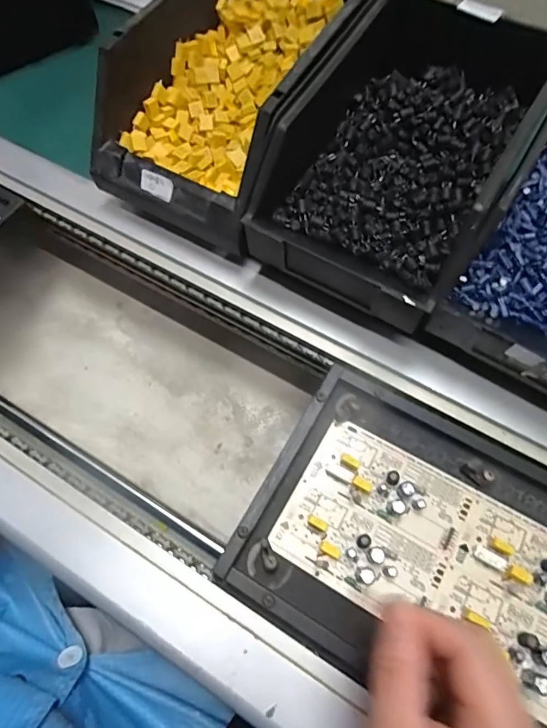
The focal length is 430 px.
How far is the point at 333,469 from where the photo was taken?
304 millimetres

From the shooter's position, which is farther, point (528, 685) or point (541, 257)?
point (541, 257)

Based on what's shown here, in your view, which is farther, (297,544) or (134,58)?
(134,58)

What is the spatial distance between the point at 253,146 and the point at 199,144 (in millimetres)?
111

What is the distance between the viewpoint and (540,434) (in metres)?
0.304

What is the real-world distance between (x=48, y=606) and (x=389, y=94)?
22.12 inches

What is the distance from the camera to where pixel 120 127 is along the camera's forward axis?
363 mm

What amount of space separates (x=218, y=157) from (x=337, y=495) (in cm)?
29.2

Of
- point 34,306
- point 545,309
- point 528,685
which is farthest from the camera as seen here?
point 34,306

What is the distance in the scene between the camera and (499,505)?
0.290 metres

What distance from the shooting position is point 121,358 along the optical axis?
18.37 inches

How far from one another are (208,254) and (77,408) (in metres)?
0.212

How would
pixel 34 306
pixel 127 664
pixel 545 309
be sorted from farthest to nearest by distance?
1. pixel 34 306
2. pixel 127 664
3. pixel 545 309

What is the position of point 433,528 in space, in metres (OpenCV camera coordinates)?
(0.107, 0.110, 0.286)

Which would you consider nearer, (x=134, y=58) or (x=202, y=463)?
(x=134, y=58)

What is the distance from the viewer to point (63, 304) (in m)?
0.497

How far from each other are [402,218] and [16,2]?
1.647 ft

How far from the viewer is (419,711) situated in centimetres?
17.6

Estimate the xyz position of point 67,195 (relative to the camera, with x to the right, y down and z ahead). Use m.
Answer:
(-0.193, -0.158, 0.410)

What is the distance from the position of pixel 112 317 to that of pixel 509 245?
0.395 metres

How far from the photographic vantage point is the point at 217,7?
40.1cm

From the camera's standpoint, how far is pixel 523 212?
33.8cm

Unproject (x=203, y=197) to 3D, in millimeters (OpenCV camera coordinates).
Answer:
(-54, -129, 337)
